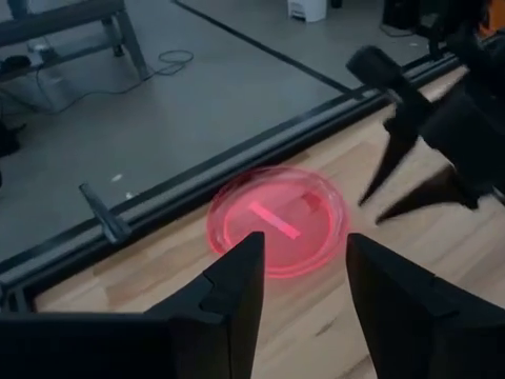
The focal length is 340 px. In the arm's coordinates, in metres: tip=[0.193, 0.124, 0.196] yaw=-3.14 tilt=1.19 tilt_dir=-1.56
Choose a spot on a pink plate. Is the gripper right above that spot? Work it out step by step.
Pink plate: pixel (303, 247)
Spot straight below the gripper: below the picture
Error right in the picture ≈ 0.008 m
Error up in the picture ≈ 0.162 m
Picture right, in the arm's axes = (cos(yaw), sin(yaw)) = (cos(-3.14), sin(-3.14)) = (-1.000, -0.002)
Picture up, in the arm's axes = (-sin(yaw), cos(yaw)) = (0.002, -1.000)
Move = error right × picture right + error up × picture up = 0.008 × (-1.000, -0.002) + 0.162 × (0.002, -1.000) = (-0.008, -0.162) m
Target = tip + move = (0.193, 0.124) + (-0.008, -0.162) = (0.185, -0.038) m
Length of the move = √((-0.008)² + (-0.162)²) = 0.162 m
Lined up (within 0.02 m)? 0.162 ≥ 0.02, so no
